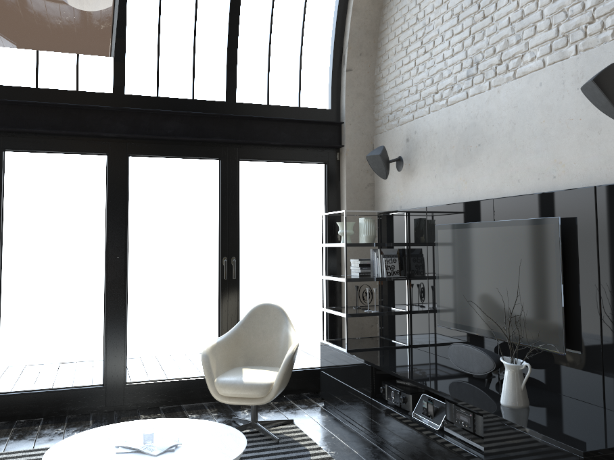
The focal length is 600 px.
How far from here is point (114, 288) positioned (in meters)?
5.25

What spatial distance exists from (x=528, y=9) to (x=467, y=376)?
2416 mm

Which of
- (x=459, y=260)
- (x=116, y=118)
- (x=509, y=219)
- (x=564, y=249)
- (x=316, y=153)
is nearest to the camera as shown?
(x=564, y=249)

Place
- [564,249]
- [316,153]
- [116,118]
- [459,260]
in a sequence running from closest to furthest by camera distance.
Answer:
[564,249]
[459,260]
[116,118]
[316,153]

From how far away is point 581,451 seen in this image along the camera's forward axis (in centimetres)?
252

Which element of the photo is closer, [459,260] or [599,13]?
[599,13]

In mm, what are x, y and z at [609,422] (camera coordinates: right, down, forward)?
(1456, 926, 2921)

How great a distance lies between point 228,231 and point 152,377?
2082 mm

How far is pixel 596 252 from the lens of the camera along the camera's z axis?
3.20 m

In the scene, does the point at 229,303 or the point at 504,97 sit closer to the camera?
the point at 504,97

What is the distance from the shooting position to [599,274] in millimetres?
3191

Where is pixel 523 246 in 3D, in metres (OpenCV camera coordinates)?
(1.32, 0.10, 3.65)

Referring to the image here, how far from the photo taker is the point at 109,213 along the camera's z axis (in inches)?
207

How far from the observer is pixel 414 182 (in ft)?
17.1

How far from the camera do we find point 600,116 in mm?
3272

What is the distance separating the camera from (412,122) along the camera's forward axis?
5240 millimetres

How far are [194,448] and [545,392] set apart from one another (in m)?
2.03

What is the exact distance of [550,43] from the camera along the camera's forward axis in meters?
3.64

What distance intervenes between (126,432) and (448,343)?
2367 millimetres

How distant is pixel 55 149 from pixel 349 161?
8.84 feet

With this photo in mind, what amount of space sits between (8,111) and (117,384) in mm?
2488

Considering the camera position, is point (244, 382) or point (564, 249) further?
point (244, 382)

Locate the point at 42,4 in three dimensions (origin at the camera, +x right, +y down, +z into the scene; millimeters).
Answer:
(-228, -195, 510)
